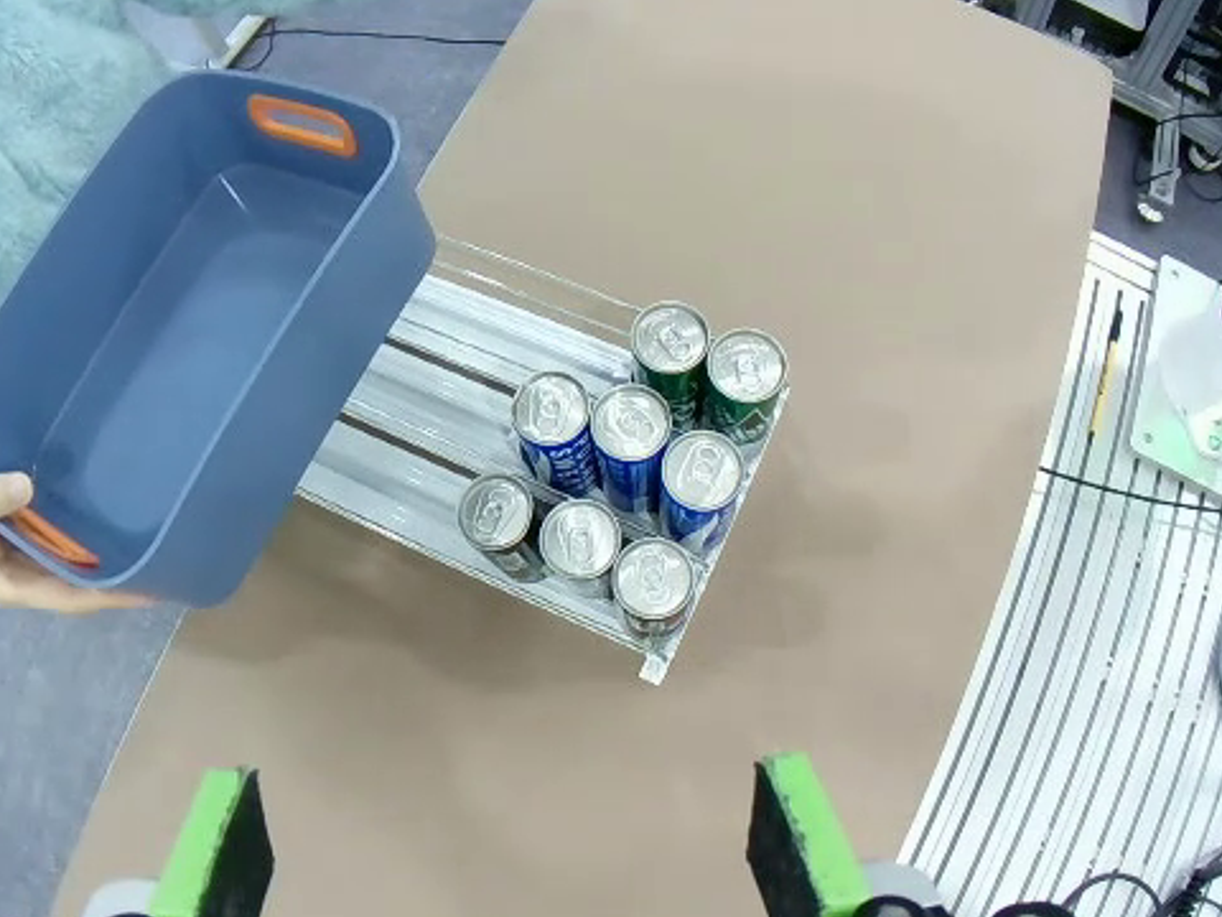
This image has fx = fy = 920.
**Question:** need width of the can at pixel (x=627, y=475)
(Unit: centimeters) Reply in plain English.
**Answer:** The can at pixel (x=627, y=475) has a width of 4.1 centimeters.

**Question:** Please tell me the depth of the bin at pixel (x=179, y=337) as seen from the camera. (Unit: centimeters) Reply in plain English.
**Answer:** The bin at pixel (x=179, y=337) appears at a camera distance of 58.3 centimeters.

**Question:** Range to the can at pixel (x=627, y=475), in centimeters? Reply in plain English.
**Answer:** The can at pixel (x=627, y=475) has a depth from the camera of 59.4 centimeters.

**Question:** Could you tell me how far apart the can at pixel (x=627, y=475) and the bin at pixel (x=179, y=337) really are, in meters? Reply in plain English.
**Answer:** A straight line from the can at pixel (x=627, y=475) to the bin at pixel (x=179, y=337) would be 0.313 meters long.

